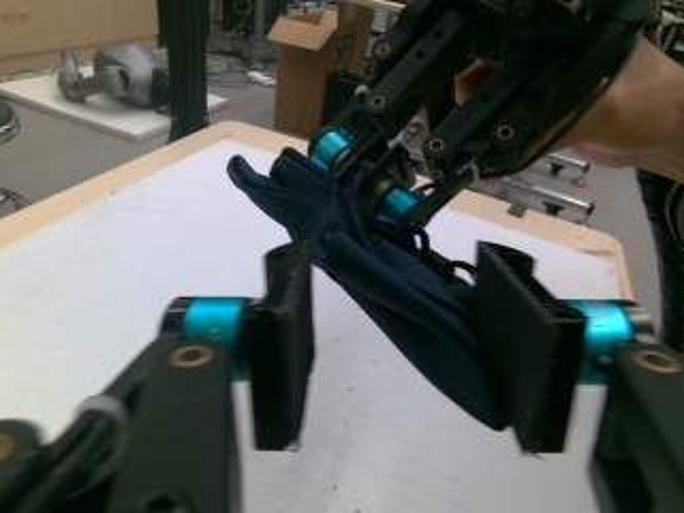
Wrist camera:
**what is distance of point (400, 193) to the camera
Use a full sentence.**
The depth at point (400, 193) is 158 mm.

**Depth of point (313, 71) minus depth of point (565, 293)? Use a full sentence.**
The distance from the camera to point (313, 71) exceeds that to point (565, 293) by 1691 mm.

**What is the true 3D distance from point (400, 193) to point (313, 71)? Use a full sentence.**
Point (313, 71) lies at a distance from point (400, 193) of about 2159 mm.

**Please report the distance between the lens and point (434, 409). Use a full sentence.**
The photo places point (434, 409) at a depth of 308 mm.

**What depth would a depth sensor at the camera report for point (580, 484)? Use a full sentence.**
The photo places point (580, 484) at a depth of 278 mm.

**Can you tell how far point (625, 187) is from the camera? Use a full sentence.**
The camera sees point (625, 187) at a depth of 2524 mm.

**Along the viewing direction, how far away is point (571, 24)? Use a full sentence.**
Along the camera's viewing axis, point (571, 24) is 146 mm out.

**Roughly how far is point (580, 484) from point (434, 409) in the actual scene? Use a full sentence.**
In the real scene, point (580, 484) and point (434, 409) are separated by 95 mm, point to point.

